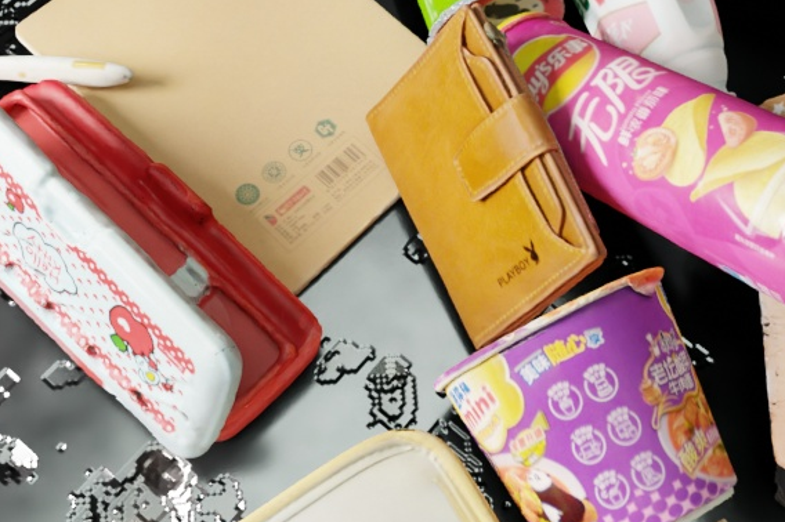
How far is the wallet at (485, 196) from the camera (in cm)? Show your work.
Edges: (428, 43), (553, 304)
Actual span ≈ 13.1 cm
Span in the image = √((553 - 428)² + (304 - 43)²) = 289 px
Focal length ≈ 1270 px
Depth = focal length × actual span / span in the image = 1270 × 13.1 / 289 = 57.6 cm
